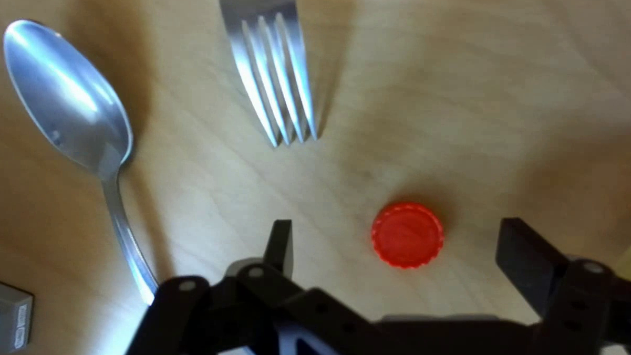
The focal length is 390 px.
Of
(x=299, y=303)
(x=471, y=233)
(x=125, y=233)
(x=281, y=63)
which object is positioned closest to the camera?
(x=299, y=303)

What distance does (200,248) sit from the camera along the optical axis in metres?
0.20

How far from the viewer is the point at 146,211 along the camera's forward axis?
0.639 ft

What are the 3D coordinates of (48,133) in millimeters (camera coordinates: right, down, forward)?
(-119, -19, 175)

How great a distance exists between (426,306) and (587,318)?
0.10 m

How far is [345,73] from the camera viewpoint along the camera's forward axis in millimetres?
161

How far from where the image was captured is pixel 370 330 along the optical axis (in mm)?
84

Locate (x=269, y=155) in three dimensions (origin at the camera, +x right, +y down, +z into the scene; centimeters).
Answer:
(-2.1, -1.0, 17.7)

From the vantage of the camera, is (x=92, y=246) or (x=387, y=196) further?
(x=92, y=246)

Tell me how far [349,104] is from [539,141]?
0.08 metres

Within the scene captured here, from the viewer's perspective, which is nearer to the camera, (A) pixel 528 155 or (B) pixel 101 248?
(A) pixel 528 155

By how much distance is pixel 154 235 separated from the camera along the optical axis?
0.20m

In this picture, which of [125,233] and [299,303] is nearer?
[299,303]

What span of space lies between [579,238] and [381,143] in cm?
9.7

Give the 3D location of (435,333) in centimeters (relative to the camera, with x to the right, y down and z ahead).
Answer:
(2.9, 3.7, 9.0)

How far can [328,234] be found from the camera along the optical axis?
0.595ft

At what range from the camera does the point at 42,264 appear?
8.37 inches

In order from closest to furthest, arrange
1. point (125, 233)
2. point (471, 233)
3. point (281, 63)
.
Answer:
point (281, 63) → point (471, 233) → point (125, 233)

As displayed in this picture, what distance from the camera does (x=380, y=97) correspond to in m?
0.16

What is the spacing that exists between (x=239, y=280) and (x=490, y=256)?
0.12 metres

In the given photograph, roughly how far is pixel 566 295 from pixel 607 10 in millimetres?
112

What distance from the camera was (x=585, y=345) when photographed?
7.6cm

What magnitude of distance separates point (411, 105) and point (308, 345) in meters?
0.11
